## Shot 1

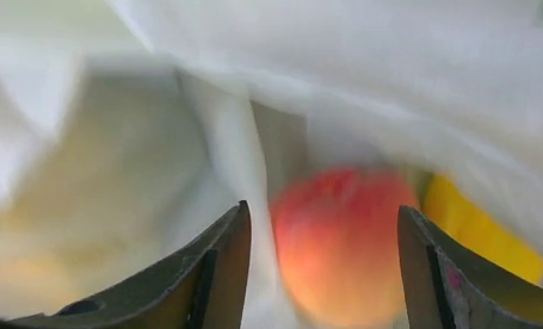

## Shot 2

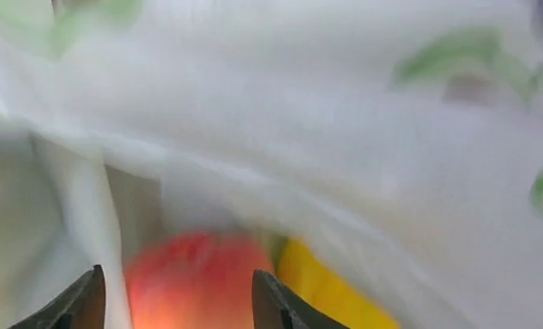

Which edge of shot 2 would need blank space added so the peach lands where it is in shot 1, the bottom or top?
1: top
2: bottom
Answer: 2
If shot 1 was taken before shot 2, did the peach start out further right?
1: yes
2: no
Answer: 1
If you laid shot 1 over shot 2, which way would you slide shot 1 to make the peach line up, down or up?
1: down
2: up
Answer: 1
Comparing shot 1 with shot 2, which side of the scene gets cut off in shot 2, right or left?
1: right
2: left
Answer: 2
